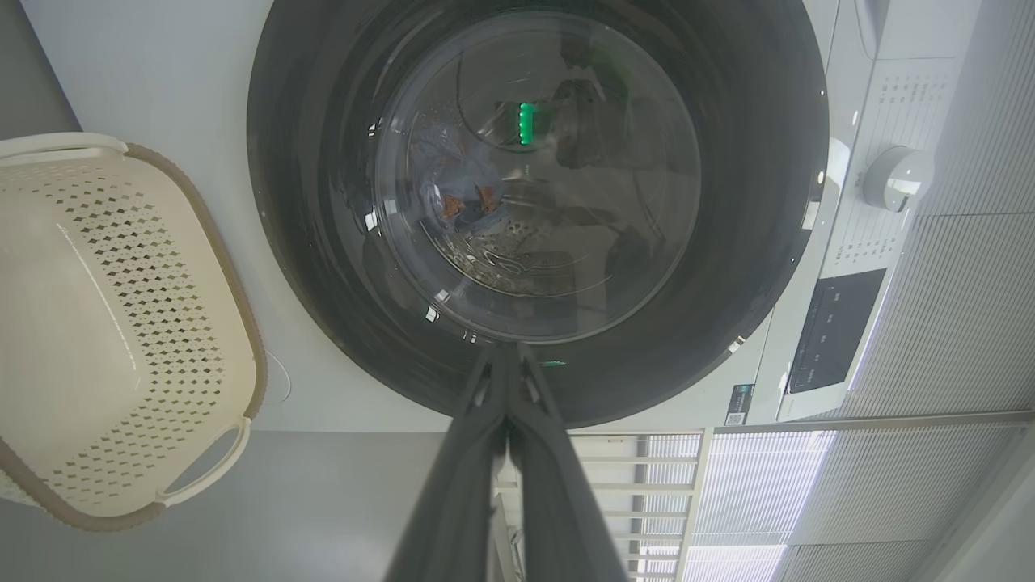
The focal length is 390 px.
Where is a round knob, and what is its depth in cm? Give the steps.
Position in the image: (900, 175)
Edge pixels: (891, 210), (906, 147)
Apparent size = √((906 − 891)² + (210 − 147)²) = 65 px
True size ≈ 5.5 cm
Distance from the camera = focal length × true size ÷ apparent size = 390 × 5.5 ÷ 65 = 33.0 cm
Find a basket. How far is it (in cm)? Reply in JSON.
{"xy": [134, 364], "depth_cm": 42.7}
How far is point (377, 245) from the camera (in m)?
0.385
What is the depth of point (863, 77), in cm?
30.4
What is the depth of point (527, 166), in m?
0.358
